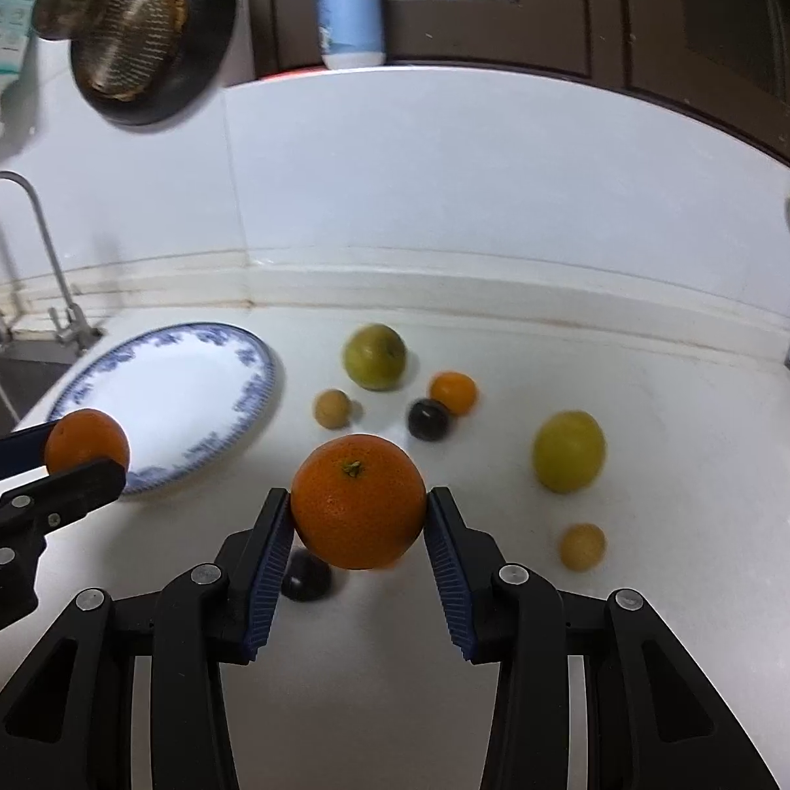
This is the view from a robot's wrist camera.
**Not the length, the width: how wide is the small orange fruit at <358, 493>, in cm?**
3.8 centimeters.

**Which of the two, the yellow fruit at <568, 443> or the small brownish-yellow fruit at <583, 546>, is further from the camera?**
The yellow fruit.

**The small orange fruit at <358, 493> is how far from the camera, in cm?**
10.3 centimeters.

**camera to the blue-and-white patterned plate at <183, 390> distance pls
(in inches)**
12.8 inches.

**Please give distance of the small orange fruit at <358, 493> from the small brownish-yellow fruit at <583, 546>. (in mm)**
149 millimeters.

